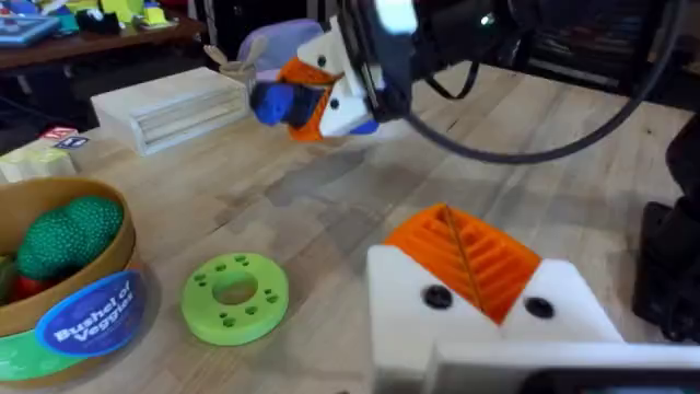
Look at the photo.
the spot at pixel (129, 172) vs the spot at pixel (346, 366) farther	The spot at pixel (129, 172)
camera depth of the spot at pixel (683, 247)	37 cm
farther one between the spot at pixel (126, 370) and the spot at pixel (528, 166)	The spot at pixel (528, 166)
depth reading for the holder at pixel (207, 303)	32 cm
